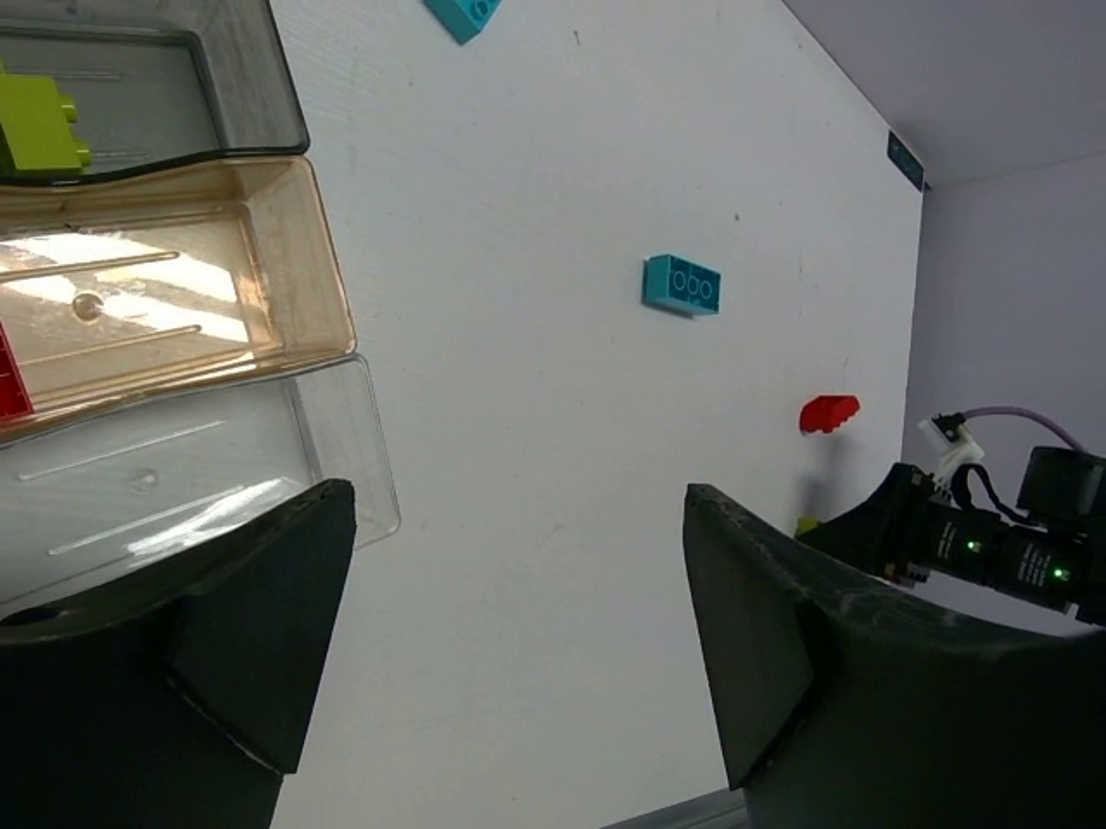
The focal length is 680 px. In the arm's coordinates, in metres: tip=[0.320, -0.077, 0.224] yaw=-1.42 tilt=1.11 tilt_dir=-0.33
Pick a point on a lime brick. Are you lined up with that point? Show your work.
Lime brick: pixel (38, 125)
Going straight down, the gripper lands at: (212, 470)
Gap right in the picture ≈ -0.071 m
Gap up in the picture ≈ 0.120 m
Picture right, in the arm's axes = (cos(yaw), sin(yaw)) = (cos(-1.42), sin(-1.42)) = (0.150, -0.989)
Picture up, in the arm's axes = (-sin(yaw), cos(yaw)) = (0.989, 0.150)
Move = gap right × picture right + gap up × picture up = -0.071 × (0.150, -0.989) + 0.120 × (0.989, 0.150) = (0.108, 0.088) m
Goal = tip + move = (0.320, -0.077) + (0.108, 0.088) = (0.428, 0.011) m
Length of the move = √(0.108² + 0.088²) = 0.139 m
Lined up (within 0.02 m)? 0.139 ≥ 0.02, so no
